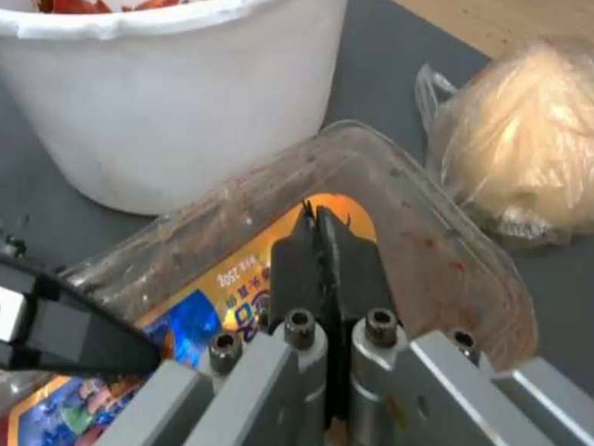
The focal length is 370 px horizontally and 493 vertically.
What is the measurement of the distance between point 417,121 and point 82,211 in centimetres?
20.8

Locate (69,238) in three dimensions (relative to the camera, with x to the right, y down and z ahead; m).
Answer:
(-0.121, 0.006, 0.192)

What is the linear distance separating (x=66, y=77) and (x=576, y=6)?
0.408 meters

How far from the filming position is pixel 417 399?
0.077 metres

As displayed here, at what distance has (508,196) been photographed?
178 millimetres

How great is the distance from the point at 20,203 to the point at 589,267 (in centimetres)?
30.0

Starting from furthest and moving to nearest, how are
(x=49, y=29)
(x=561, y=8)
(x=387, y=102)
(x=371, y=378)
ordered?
1. (x=561, y=8)
2. (x=387, y=102)
3. (x=49, y=29)
4. (x=371, y=378)

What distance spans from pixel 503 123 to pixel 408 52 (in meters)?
0.138

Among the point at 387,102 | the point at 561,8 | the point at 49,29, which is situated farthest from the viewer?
the point at 561,8

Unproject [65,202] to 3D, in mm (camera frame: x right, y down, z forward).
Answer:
(-133, -9, 208)

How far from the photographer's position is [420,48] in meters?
0.300

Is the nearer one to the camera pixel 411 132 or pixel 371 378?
pixel 371 378

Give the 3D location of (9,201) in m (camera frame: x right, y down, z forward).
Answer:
(-0.168, -0.010, 0.209)

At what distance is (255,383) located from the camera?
6.9cm

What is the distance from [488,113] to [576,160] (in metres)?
0.039

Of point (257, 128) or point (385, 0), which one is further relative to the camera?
point (385, 0)

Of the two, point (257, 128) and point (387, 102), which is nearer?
point (257, 128)

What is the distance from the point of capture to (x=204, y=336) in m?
0.126

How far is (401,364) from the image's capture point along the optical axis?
0.265ft

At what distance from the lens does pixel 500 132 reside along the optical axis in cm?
17.5

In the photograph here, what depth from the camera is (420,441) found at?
0.256 feet

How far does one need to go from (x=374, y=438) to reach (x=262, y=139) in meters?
0.126

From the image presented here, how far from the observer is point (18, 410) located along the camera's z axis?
11.0 centimetres
